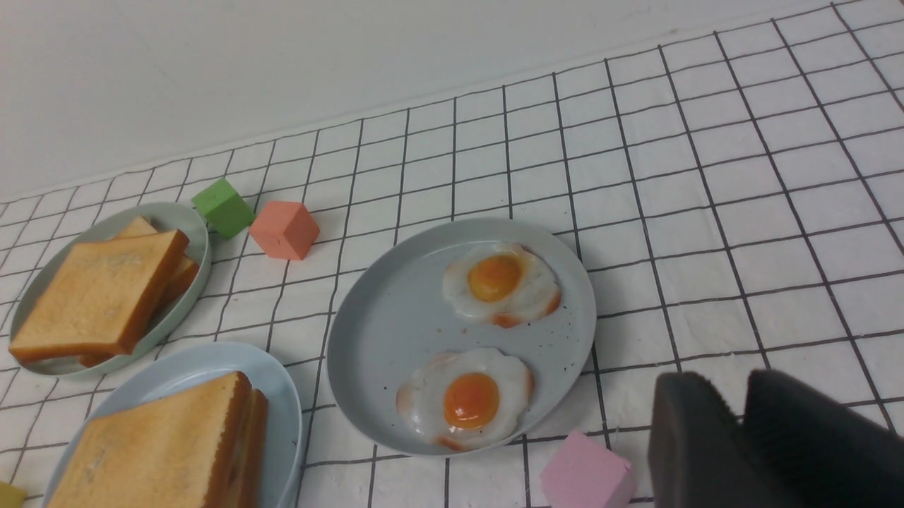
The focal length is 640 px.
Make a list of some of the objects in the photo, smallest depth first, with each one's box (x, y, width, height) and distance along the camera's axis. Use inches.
pink block: [540, 431, 96, 77]; 12.8 in
toasted bread slice: [48, 372, 206, 136]; 15.1 in
toasted bread slice: [222, 390, 46, 118]; 15.2 in
fried egg: [396, 348, 138, 104]; 15.5 in
fried egg: [442, 243, 119, 85]; 17.5 in
gray plate: [326, 219, 270, 237]; 18.4 in
gray plate: [42, 342, 260, 166]; 19.0 in
red block: [249, 201, 71, 59]; 20.3 in
toasted bread slice: [8, 230, 181, 133]; 20.6 in
toasted bread slice: [78, 216, 121, 152]; 21.3 in
green block: [192, 179, 64, 60]; 22.3 in
gray plate: [11, 202, 200, 175]; 24.0 in

